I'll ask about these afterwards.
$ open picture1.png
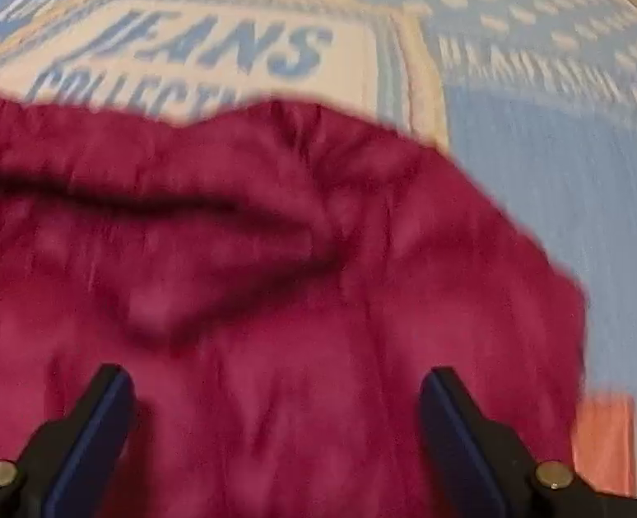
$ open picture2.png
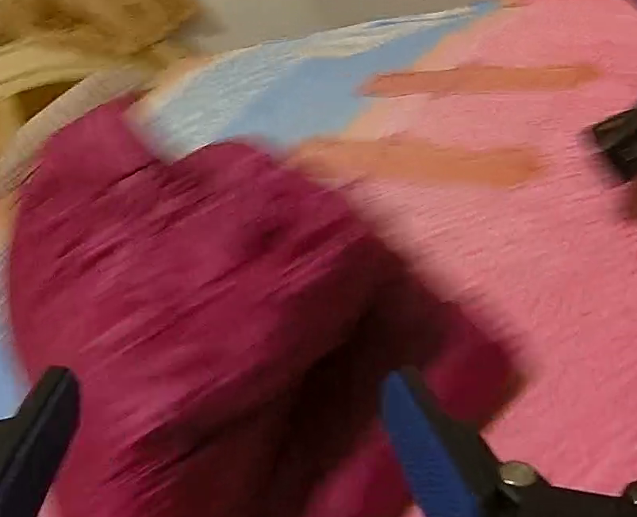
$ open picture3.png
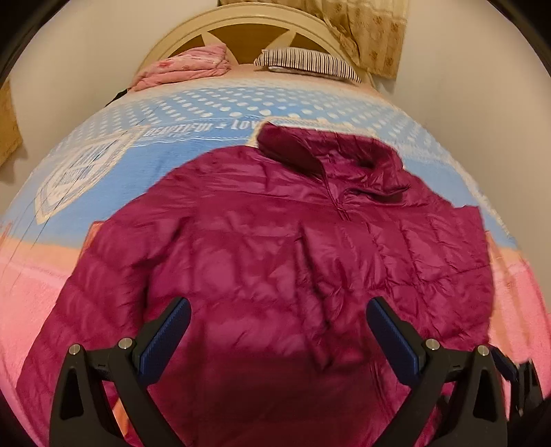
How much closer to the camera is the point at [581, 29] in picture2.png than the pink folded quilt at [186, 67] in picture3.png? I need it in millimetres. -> 443 mm
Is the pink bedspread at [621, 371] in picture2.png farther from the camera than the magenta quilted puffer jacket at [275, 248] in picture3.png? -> Nope
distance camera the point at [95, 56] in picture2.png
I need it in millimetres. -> 1542 mm
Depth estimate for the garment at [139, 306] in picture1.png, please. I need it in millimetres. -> 145 mm
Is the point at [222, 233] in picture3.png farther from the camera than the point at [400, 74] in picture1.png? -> Nope
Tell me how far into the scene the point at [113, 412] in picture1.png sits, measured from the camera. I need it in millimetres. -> 97 mm
